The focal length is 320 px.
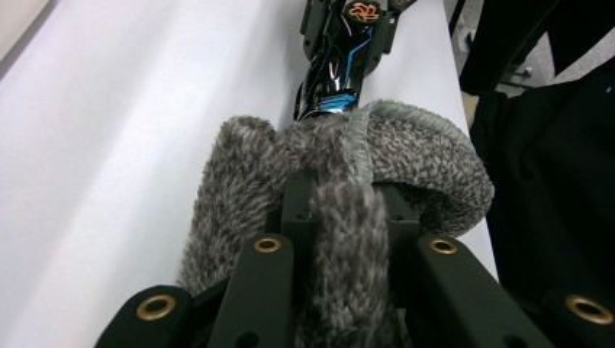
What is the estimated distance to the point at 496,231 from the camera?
0.28 meters

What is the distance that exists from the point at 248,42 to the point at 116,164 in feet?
0.44

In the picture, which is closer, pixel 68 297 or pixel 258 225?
pixel 258 225

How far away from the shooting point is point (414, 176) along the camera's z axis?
91 millimetres

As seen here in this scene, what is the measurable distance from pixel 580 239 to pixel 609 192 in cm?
4.4

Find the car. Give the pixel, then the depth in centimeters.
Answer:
(341, 65), 18.1 centimeters

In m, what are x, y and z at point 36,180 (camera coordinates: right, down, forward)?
(-0.152, 0.004, 0.176)

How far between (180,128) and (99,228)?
75 mm

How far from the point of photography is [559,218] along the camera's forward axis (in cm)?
25.3

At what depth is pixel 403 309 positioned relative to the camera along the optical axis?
7.3 centimetres

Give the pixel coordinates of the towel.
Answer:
[341,174]

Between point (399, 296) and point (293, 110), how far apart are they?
0.545ft

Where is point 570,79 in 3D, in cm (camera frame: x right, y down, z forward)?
(107.1, -38.2, 126.0)

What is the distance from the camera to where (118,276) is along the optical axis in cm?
15.6

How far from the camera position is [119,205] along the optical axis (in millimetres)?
174

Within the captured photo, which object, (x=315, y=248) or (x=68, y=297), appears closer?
(x=315, y=248)

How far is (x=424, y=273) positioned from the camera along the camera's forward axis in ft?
0.21

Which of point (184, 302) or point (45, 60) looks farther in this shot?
point (45, 60)

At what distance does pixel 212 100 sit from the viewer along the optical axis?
21.7 centimetres
